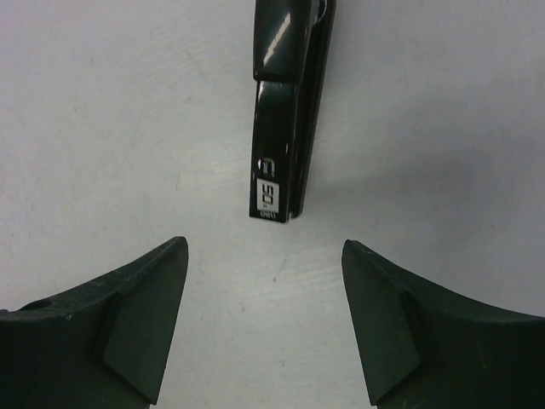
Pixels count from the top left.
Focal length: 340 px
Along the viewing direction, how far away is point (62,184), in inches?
10.8 in.
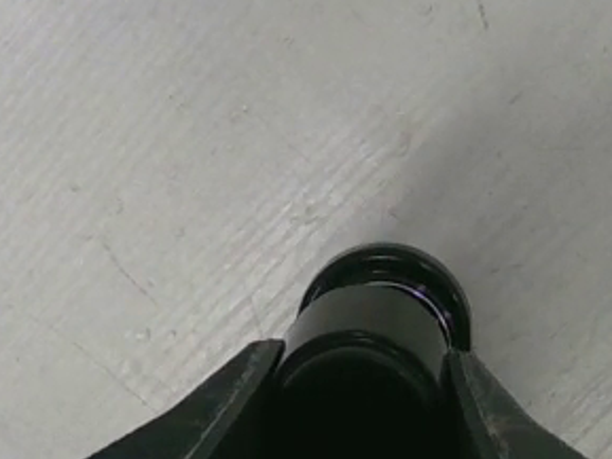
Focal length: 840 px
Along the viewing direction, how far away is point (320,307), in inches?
5.6 in.
